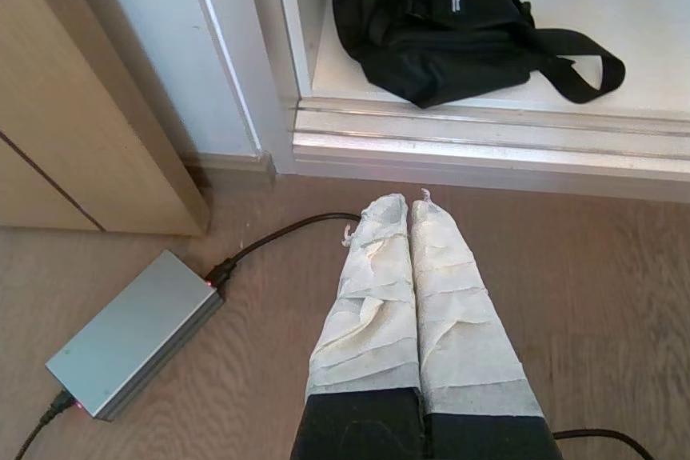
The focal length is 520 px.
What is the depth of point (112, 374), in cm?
66.5
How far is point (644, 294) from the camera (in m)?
0.746
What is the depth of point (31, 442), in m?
0.687
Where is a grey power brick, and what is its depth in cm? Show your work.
Position in the image: (134, 334)
Endpoints: (72, 397), (196, 273)
Size in the image = sqrt((196 - 72)**2 + (397 - 273)**2) = 175 px
Actual size ~ 21.7 cm
Depth = focal length * actual size / size in the image = 520 * 21.7 / 175 = 64.5 cm
